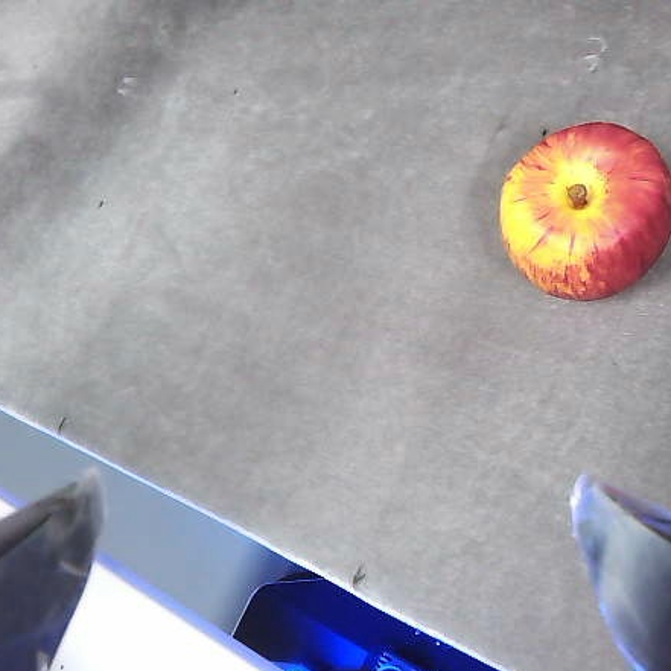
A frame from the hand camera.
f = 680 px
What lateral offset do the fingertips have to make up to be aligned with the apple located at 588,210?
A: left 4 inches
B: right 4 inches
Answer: B: right 4 inches
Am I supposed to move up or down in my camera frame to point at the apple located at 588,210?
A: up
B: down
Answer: A: up
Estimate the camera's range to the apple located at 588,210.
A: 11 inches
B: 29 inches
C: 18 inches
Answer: A: 11 inches
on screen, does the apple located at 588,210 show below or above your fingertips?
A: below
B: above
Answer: B: above
